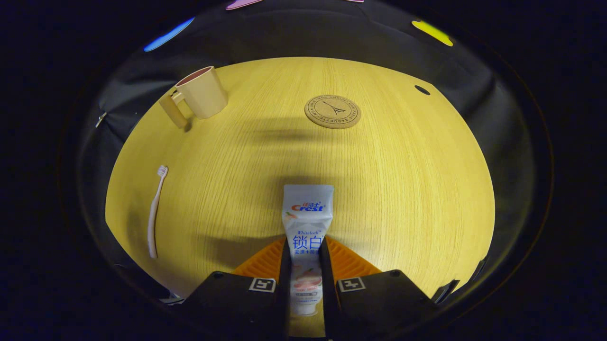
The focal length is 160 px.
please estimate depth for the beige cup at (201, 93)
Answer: Estimated at 18.1 cm.
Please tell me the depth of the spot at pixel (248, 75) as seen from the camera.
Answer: 31.1 cm, roughly.
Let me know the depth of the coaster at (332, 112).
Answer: 22.5 cm or so.
